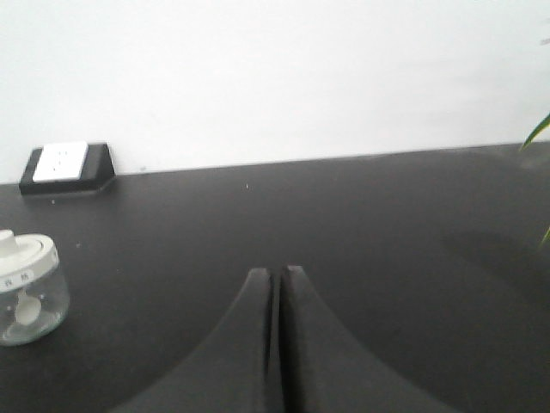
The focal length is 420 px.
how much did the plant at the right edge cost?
i can't tell what it cost from a photo.
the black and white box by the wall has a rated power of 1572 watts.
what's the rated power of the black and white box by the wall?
1572 watts
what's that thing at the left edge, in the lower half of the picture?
it's a clear container with a white lid, like a small jar.
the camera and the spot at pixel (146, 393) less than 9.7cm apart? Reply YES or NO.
YES.
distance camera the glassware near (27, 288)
38.1cm.
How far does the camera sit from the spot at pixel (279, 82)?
80.7cm.
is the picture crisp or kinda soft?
kinda soft and a bit grainy
